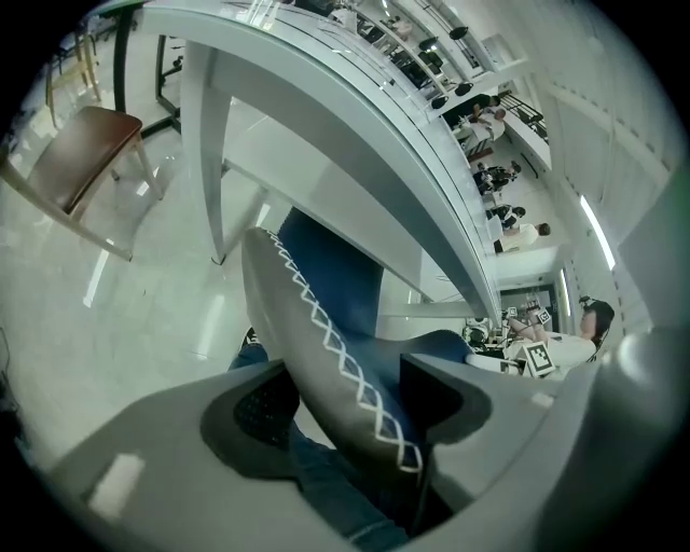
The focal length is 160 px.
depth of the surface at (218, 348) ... 55.5 cm.
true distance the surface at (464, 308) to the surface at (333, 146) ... 52.8 cm.
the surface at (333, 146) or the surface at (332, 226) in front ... The surface at (333, 146).
